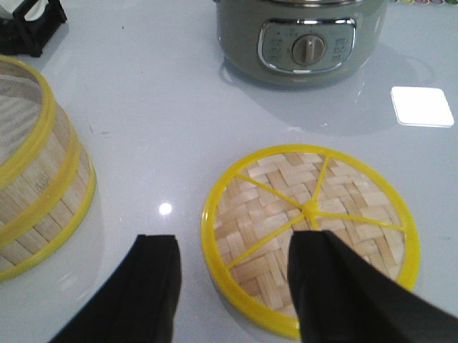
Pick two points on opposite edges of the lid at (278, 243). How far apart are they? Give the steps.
Real size ~ 21.8 cm
Opposite edges: (211, 274), (396, 192)
Size in pixels = sqrt((396 - 211)**2 + (274 - 192)**2) = 202 px
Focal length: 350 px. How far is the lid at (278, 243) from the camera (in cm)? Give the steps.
Depth = focal length * real size / size in pixels = 350 * 21.8 / 202 = 37.8 cm
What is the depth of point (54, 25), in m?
0.63
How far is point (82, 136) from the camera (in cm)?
47.5
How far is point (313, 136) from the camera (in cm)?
46.7
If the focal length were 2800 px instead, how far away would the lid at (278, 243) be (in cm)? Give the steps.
Depth = focal length * real size / size in pixels = 2800 * 21.8 / 202 = 302.2 cm
